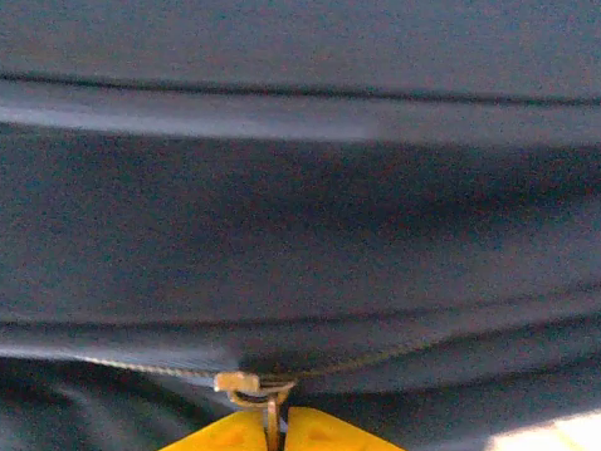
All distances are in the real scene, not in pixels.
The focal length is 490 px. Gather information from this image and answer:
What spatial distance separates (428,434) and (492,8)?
81 millimetres

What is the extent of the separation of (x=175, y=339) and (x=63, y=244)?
2.4 centimetres

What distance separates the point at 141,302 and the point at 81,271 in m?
0.011

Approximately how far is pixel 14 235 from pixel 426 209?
6.9 centimetres

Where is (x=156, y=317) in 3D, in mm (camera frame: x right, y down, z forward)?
(-24, 16, 81)

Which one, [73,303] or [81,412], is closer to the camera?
[73,303]

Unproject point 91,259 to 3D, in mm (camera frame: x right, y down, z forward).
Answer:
(-35, 6, 79)

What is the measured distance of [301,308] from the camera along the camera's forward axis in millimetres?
84

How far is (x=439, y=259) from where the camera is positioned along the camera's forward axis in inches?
3.37

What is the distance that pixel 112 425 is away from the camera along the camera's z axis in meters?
0.101

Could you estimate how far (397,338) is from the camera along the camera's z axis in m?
0.087

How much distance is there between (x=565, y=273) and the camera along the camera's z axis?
0.089 meters

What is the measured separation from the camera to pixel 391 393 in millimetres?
100

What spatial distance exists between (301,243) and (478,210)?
0.102ft

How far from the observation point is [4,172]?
0.251 ft

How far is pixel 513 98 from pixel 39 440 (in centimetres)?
11.3

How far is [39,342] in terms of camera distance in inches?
3.15

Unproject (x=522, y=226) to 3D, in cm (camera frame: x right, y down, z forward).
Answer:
(3.8, 0.0, 8.7)

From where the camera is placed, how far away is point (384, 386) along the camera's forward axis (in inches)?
3.82
